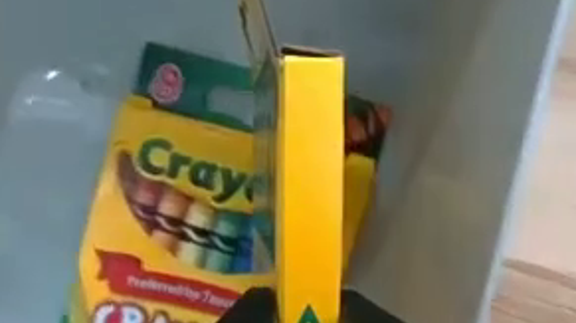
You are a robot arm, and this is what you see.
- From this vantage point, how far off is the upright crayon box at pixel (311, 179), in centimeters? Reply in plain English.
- From the lens, the upright crayon box at pixel (311, 179) is about 9.0 centimeters away.
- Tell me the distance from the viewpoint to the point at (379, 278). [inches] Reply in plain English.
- In camera coordinates, the point at (379, 278) has a depth of 6.8 inches.
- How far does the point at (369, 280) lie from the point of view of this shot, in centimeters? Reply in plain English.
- Looking through the camera, the point at (369, 280) is about 17.5 centimeters away.
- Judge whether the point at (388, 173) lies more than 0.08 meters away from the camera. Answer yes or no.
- Yes
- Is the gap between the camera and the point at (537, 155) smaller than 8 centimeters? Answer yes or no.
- No
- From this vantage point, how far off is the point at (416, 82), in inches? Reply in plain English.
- The point at (416, 82) appears at a camera distance of 7.0 inches.
